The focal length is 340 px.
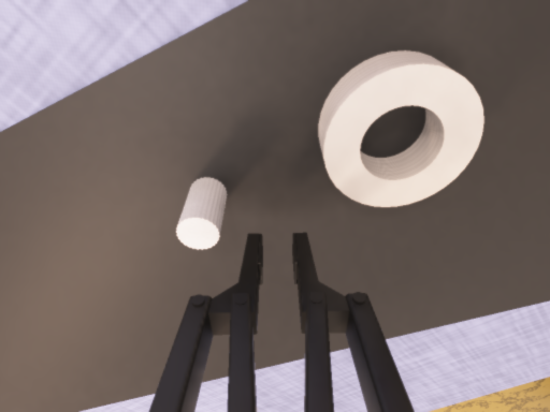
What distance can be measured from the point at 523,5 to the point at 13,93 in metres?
0.197

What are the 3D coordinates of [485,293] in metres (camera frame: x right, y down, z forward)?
(0.135, 0.056, 0.216)

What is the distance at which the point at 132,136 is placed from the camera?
0.484 ft

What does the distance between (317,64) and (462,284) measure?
166mm

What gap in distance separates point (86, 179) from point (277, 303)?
0.437 ft

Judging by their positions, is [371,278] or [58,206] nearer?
[58,206]

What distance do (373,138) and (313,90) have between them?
0.116ft

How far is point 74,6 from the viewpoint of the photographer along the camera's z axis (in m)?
0.119

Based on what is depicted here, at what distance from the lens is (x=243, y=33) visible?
0.123m

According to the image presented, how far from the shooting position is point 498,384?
29.5cm

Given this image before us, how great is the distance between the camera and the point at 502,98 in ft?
0.455

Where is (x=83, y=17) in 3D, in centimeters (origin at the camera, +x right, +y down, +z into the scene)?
(-6.9, -6.8, 12.1)

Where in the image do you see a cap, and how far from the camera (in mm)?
[202,214], 139 mm

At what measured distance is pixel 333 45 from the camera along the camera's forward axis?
0.126 metres

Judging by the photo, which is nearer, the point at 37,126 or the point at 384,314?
the point at 37,126

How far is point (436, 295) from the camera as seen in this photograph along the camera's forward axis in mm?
217

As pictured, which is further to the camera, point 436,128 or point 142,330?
point 142,330

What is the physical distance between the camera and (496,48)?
127mm
